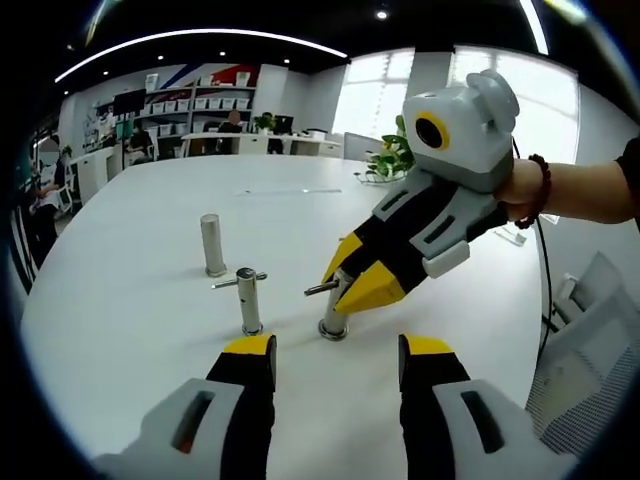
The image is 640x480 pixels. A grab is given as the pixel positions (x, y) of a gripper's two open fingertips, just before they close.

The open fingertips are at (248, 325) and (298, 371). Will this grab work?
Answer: No

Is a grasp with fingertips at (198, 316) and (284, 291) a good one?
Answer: Yes

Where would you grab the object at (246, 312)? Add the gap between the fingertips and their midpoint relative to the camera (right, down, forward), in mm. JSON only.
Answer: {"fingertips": [[226, 291], [272, 320]], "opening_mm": 46, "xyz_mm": [-63, 45, 143]}

